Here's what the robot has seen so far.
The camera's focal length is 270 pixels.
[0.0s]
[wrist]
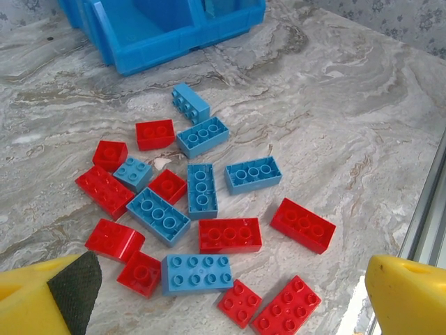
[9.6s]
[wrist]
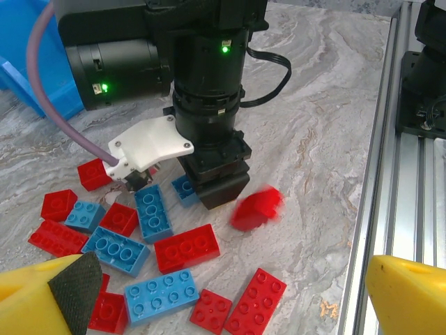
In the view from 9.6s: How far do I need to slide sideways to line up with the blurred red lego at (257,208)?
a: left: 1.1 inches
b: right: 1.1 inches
b

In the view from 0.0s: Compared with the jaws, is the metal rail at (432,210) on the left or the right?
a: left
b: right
b

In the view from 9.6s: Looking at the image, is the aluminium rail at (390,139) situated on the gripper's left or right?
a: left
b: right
b

